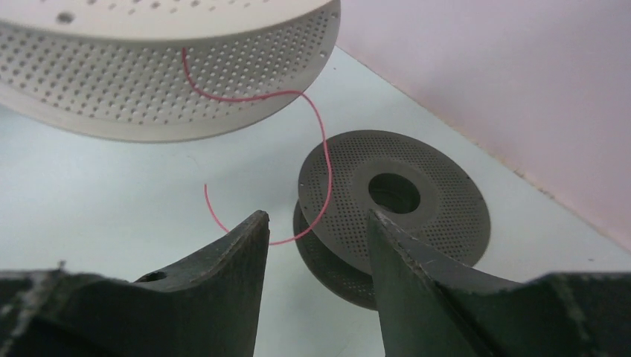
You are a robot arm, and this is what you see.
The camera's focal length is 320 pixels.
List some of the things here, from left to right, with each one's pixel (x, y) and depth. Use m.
1. white perforated spool: [126, 91], 0.129 m
2. black perforated spool: [350, 284], 0.314 m
3. black perforated spool: [420, 189], 0.335 m

